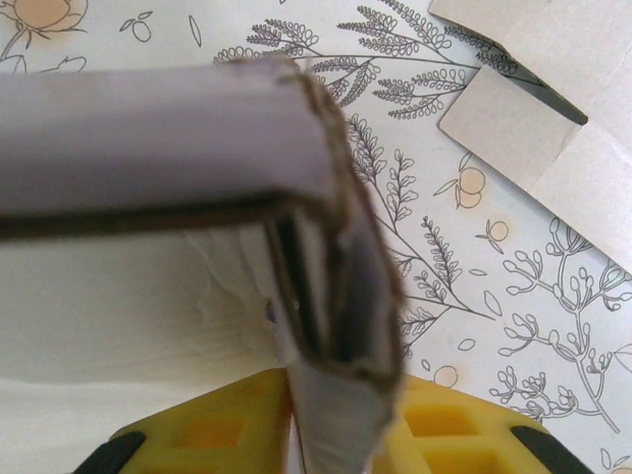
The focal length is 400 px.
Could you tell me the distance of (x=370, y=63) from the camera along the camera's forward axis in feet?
0.398

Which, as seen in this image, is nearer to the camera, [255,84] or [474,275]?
[255,84]

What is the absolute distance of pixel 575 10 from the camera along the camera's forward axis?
0.110 metres

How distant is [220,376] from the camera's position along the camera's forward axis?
0.125m

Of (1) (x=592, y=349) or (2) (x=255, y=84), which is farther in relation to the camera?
(1) (x=592, y=349)

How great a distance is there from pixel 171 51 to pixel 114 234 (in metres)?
0.054

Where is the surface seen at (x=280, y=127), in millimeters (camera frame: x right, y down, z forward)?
(-9, -28, 101)

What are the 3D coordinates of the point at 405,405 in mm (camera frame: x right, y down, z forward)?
(16, 30, 71)

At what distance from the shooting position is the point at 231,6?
0.372ft

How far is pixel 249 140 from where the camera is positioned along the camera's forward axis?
3.81 inches

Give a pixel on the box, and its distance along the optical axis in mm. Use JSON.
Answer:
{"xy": [147, 124], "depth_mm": 95}

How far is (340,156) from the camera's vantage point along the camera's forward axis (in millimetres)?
122

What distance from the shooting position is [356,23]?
11.9 cm

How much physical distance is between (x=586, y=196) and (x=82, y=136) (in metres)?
0.143

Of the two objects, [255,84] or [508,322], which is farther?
[508,322]

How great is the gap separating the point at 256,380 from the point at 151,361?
0.175 feet

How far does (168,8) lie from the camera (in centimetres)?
11.1

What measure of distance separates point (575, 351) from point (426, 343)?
0.199 ft
